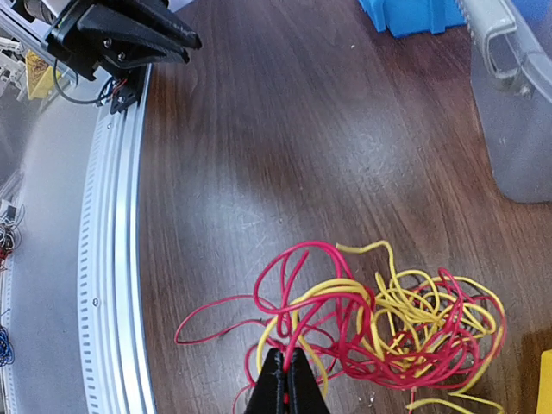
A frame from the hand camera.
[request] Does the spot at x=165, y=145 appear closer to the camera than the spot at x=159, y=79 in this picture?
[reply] yes
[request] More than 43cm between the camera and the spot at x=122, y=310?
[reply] no
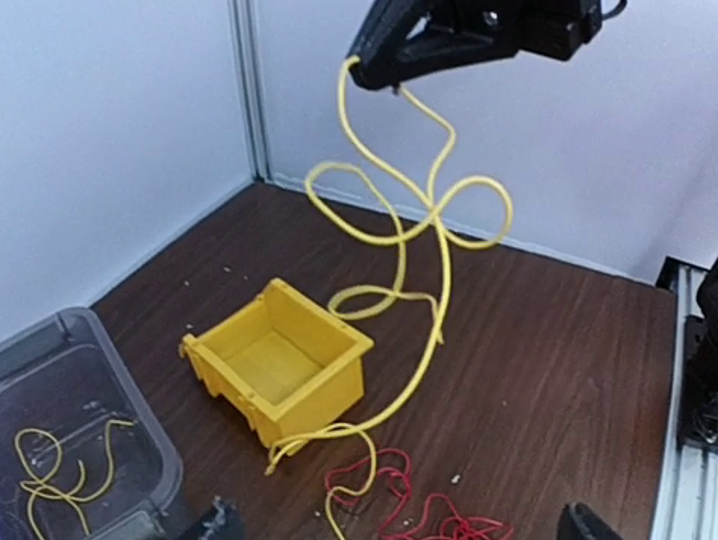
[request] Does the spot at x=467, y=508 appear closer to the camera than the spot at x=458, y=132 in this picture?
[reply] yes
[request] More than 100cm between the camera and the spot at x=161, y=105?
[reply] no
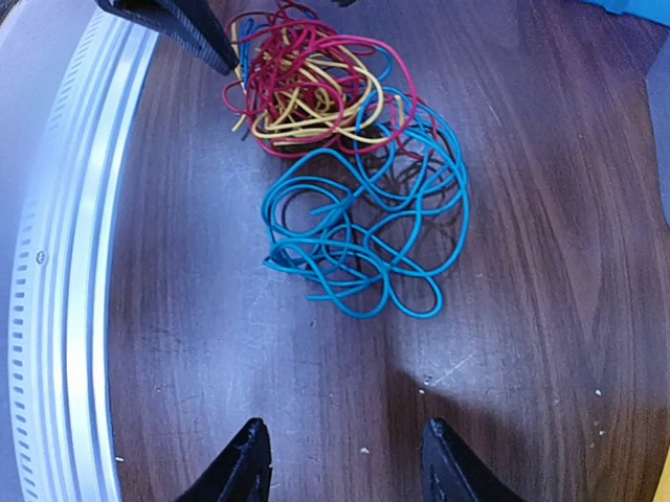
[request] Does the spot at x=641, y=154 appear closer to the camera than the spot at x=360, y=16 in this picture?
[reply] yes
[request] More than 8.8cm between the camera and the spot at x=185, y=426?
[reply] yes
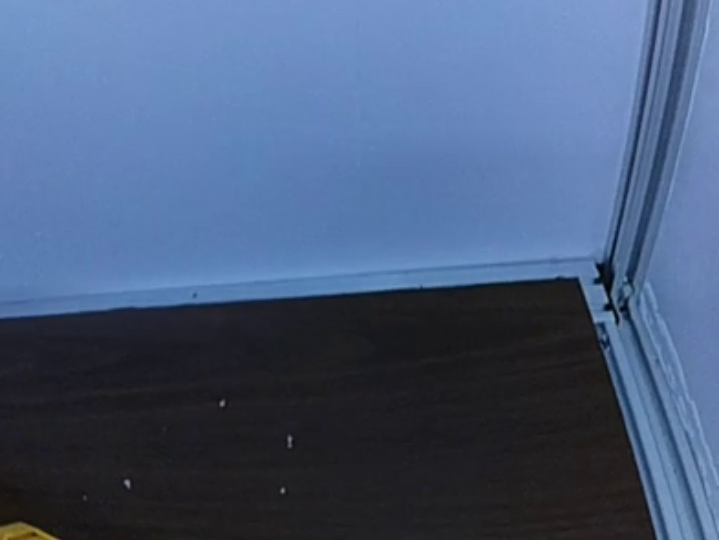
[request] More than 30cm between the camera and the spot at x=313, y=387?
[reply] yes
